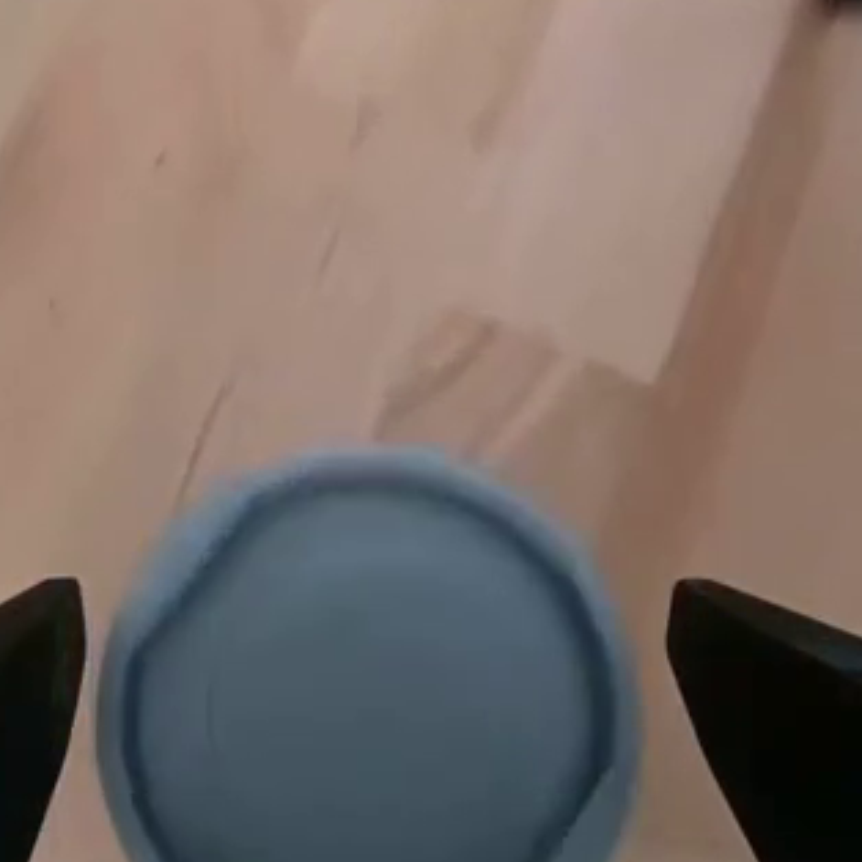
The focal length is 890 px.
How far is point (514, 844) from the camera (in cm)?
10.7
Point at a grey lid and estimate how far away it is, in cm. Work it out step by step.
Pixel: (371, 698)
Endpoints: (100, 698), (632, 698)
Size in pixels = 632 - 100 = 532 px
Real size ~ 6.5 cm
Depth = focal length * real size / size in pixels = 890 * 6.5 / 532 = 10.9 cm
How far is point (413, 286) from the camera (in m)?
0.177
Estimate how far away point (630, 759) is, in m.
0.107
